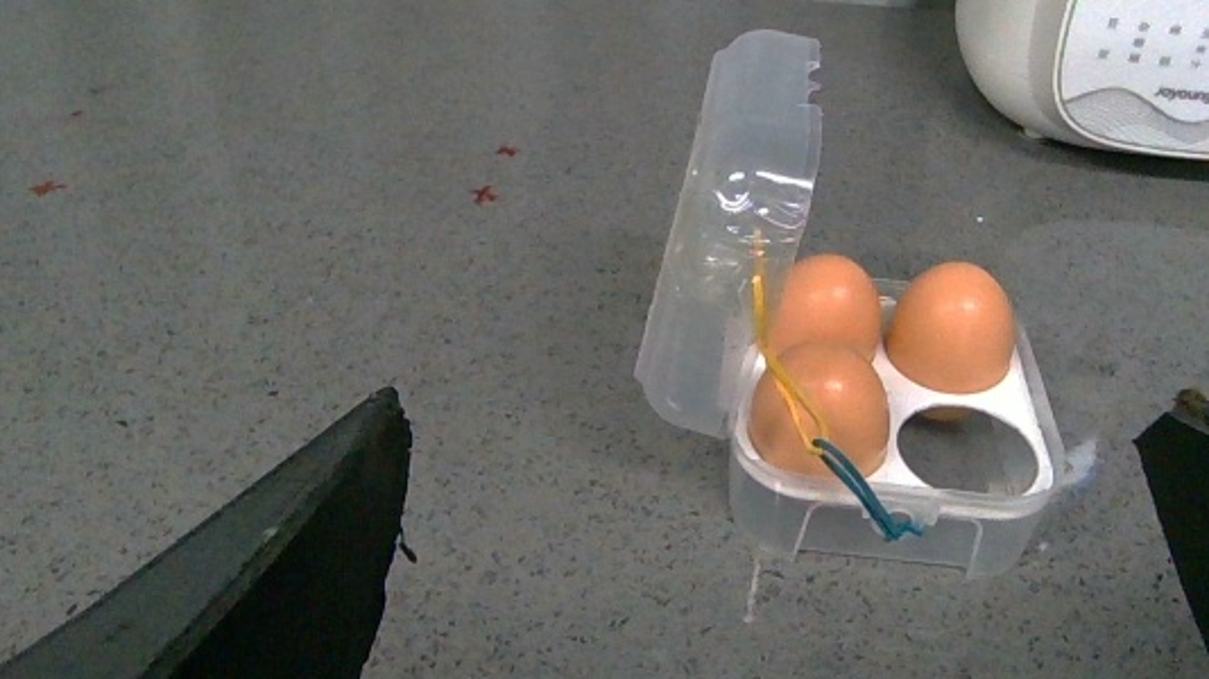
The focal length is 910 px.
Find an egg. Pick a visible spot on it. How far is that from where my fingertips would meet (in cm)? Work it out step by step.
Where the fingertips would meet: pixel (775, 423), depth ≈ 10.2 cm
Egg: pixel (952, 331), depth ≈ 29.2 cm
Ahead = object depth − fingertip depth = 29.2 − 10.2 = 19.0 cm
Right of the fingertips ≈ 7.4 cm
Down from the fingertips ≈ 1.0 cm
Distance = √(ahead² + right² + down²) = √(19.0² + 7.4² + 1.0²) = 20.4 cm
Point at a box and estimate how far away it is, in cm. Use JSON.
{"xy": [730, 207], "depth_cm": 22.2}
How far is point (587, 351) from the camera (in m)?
0.350
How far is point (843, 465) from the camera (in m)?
0.243
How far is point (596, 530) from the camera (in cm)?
27.9
